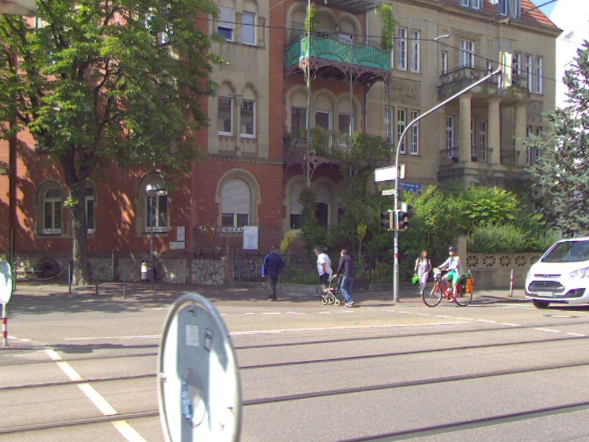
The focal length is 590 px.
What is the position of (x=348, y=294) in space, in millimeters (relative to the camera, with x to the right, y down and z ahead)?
(1573, 2077, 17816)

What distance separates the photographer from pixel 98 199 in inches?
1063

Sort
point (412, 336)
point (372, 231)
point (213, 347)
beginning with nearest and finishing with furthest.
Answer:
point (213, 347) < point (412, 336) < point (372, 231)

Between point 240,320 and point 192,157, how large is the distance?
535 inches

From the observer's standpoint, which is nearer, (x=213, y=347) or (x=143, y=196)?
(x=213, y=347)

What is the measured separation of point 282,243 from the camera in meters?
22.0

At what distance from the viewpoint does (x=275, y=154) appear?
1051 inches

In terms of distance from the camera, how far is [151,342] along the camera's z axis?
884cm

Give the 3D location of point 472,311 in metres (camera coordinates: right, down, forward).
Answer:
(4.04, 2.01, 14.16)

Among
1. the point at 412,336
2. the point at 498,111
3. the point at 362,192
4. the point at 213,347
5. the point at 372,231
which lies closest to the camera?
the point at 213,347

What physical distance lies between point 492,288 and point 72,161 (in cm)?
1614

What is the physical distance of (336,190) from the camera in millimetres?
28843

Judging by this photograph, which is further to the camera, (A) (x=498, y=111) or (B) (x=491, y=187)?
(A) (x=498, y=111)

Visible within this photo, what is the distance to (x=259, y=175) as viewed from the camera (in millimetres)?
26217

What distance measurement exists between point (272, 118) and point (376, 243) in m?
7.03

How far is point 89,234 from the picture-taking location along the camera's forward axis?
2713 centimetres

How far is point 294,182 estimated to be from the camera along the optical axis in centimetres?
2764

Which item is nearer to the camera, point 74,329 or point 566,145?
point 74,329

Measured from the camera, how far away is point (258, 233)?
2613 cm

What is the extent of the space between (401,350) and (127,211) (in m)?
19.7

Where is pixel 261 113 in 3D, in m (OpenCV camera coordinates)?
(-1.53, -4.52, 26.39)

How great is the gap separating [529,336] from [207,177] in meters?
16.9

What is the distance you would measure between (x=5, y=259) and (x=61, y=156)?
28.1 ft
